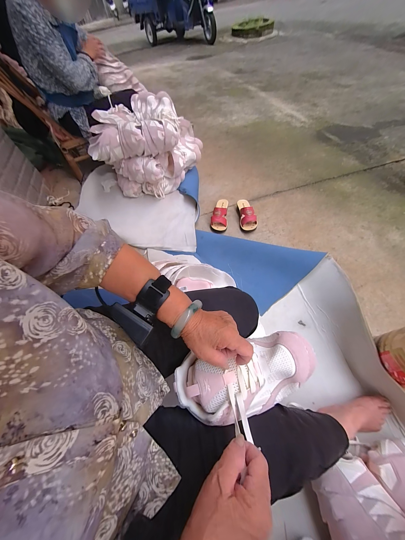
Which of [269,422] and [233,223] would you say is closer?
[269,422]

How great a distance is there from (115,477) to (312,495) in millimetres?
599

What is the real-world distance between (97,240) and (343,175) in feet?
5.106

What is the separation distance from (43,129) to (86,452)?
5.868 ft

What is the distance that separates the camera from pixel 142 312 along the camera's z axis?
0.912 feet

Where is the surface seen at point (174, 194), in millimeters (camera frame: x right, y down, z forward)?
(-166, -453, 1166)

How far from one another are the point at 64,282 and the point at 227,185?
1.182 meters

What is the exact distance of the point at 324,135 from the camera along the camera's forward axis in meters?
1.558

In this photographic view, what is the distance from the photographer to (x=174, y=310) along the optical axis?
27.2cm

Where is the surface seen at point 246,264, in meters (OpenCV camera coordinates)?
(0.197, -0.026, 0.868)

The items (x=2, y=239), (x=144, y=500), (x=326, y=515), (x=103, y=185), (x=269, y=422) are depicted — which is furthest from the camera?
(x=103, y=185)

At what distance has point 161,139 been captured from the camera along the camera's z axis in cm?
94.7

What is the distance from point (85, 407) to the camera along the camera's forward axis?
0.549 ft

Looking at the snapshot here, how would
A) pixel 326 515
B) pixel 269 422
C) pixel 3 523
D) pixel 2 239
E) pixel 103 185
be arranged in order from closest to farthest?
pixel 3 523 < pixel 2 239 < pixel 269 422 < pixel 326 515 < pixel 103 185

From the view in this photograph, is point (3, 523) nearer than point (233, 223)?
Yes

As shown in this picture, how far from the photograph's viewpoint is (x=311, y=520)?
0.468 meters

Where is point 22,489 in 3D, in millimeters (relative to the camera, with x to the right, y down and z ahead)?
(-121, 147, 130)

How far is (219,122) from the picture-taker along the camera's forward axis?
5.972 ft

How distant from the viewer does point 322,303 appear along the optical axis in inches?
28.71

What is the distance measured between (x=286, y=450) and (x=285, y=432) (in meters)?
0.021

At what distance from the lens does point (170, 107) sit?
1.049 metres

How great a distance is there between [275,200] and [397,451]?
1084 mm
